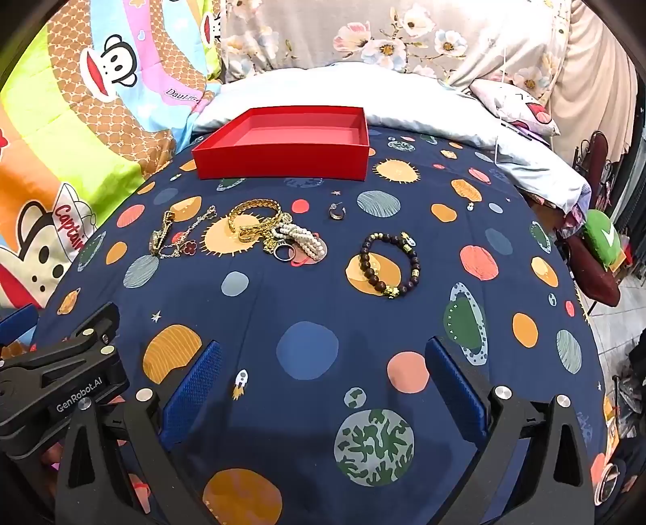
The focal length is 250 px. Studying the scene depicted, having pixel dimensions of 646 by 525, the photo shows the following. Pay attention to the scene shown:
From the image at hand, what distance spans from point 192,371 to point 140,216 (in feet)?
1.008

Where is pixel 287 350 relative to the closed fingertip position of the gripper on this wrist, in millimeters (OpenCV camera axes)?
(-27, 18, 38)

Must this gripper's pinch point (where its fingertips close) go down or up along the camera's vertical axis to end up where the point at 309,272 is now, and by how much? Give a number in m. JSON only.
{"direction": "up", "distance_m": 0.036}

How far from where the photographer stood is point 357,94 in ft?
1.953

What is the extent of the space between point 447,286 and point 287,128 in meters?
0.445

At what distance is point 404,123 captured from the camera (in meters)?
0.454

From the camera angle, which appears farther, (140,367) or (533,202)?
(533,202)

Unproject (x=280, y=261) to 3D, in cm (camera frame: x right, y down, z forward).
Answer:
(-3.9, -0.9, 22.1)

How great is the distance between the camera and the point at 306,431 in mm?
131

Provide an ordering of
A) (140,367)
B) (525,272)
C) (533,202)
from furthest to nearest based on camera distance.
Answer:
1. (533,202)
2. (525,272)
3. (140,367)

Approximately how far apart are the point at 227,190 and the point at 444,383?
0.318 metres

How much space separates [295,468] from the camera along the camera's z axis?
0.115 m

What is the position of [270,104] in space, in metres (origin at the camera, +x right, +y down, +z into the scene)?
(-0.132, -0.405, 0.500)

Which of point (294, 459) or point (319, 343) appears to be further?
point (319, 343)

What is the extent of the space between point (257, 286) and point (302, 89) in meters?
0.740

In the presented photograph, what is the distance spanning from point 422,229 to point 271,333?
18.6cm

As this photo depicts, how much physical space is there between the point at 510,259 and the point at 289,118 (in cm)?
47.9

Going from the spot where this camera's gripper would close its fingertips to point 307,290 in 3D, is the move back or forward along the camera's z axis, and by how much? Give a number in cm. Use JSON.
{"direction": "forward", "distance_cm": 7.2}

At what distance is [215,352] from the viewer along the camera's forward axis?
10.4 centimetres

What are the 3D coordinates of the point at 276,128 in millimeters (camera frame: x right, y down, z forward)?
(-102, -304, 462)

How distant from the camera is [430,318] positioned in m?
0.183

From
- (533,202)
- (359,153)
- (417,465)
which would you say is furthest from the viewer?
(533,202)

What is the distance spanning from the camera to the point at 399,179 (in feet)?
1.045

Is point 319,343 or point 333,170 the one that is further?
point 333,170

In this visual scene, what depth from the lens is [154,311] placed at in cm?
18.2

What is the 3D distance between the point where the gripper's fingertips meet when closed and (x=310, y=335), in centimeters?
4.8

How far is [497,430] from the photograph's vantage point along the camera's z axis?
0.156ft
